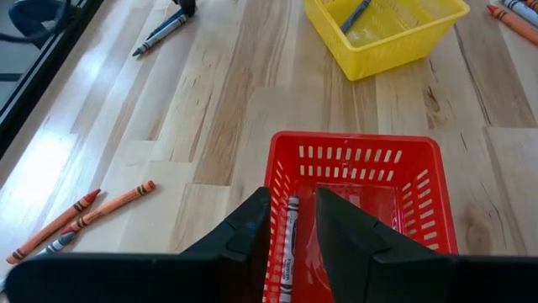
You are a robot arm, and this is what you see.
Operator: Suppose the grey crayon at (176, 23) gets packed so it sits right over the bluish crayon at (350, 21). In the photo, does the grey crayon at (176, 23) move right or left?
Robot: right
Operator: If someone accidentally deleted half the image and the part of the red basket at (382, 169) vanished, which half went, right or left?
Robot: right
